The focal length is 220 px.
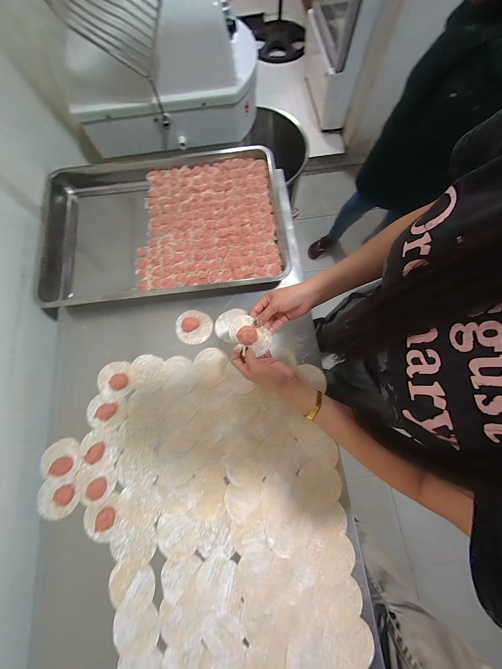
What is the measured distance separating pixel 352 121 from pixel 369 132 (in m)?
0.133

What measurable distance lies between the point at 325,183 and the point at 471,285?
1868mm

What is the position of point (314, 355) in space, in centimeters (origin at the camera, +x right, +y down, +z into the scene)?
(14.4, 4.7, 50.0)

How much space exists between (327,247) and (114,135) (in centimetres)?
119.8

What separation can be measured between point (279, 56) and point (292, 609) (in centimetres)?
310.4

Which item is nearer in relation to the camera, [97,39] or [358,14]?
[97,39]

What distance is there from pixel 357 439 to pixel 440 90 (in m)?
0.901

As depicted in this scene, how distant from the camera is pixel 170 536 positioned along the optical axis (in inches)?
16.70

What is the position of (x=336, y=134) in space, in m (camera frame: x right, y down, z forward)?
(0.588, -1.376, 1.525)

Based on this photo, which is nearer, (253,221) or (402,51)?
(253,221)

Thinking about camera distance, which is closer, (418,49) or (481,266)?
(481,266)

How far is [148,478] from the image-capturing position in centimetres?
44.8

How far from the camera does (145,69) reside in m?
0.528

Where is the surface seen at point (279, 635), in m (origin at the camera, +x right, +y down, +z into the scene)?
(0.049, 0.523, 0.384)

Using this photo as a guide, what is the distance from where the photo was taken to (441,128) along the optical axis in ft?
2.139

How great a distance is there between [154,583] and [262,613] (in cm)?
20.1

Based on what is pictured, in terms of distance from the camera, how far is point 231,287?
0.500m

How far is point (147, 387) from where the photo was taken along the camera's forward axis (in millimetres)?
492

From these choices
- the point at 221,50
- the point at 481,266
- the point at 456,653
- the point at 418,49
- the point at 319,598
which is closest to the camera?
the point at 481,266

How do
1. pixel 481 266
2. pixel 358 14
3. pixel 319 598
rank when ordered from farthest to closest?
pixel 358 14 > pixel 319 598 > pixel 481 266

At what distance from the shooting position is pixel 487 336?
0.503ft

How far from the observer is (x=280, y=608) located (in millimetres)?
392

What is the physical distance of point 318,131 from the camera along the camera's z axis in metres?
1.537
